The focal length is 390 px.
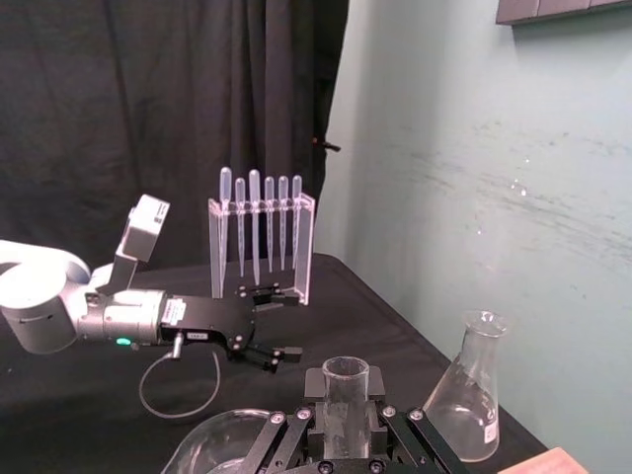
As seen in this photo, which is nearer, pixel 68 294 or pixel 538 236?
pixel 68 294

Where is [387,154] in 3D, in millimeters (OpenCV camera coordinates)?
(198, -260, 1141)

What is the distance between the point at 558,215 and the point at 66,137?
47.77 inches

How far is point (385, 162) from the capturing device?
3.775 feet

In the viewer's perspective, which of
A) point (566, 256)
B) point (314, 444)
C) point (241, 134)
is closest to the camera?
point (314, 444)

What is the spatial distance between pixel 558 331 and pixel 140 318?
67.0 centimetres

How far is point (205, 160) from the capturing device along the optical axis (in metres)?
1.132

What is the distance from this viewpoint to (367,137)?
4.058ft

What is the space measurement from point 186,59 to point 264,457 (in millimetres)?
1147

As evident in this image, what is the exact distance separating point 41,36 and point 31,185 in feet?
1.309

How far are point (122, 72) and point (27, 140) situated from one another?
327 millimetres

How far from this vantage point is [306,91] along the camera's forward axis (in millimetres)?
890

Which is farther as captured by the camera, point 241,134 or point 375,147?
point 375,147

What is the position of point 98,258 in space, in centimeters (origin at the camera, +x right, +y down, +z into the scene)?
(-69.7, 4.7, 121.4)

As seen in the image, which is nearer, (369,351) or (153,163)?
(369,351)

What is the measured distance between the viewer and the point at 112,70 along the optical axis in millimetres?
1035

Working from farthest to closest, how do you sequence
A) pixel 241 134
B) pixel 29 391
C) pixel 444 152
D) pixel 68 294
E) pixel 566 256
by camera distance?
1. pixel 241 134
2. pixel 444 152
3. pixel 566 256
4. pixel 29 391
5. pixel 68 294

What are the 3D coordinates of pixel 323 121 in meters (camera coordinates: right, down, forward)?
(0.011, -0.371, 1.189)

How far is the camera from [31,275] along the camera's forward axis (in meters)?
0.375

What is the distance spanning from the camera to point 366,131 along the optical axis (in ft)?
4.068

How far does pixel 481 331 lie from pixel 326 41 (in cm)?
98.0

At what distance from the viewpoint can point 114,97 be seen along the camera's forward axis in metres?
1.060

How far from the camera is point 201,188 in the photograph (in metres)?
1.177
